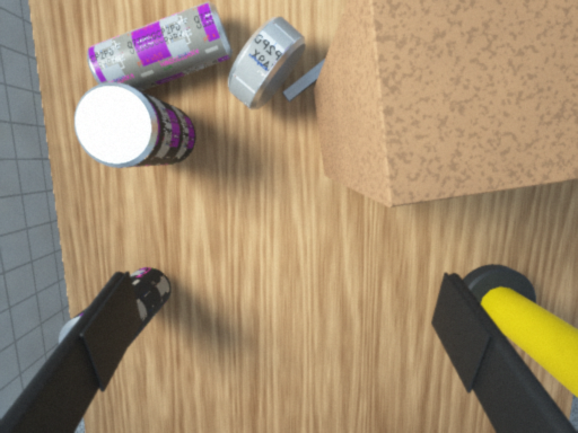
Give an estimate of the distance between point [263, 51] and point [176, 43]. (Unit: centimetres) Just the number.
9
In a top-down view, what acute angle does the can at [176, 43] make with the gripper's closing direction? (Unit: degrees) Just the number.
20
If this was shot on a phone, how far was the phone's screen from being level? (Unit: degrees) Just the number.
10
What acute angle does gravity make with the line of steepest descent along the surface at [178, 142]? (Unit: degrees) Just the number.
0
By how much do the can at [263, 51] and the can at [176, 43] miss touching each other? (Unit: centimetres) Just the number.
2
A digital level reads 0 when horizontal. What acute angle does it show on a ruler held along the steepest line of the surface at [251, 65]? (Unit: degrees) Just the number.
21
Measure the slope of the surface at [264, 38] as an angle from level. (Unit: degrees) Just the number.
13
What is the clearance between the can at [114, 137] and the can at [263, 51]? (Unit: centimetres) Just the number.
6
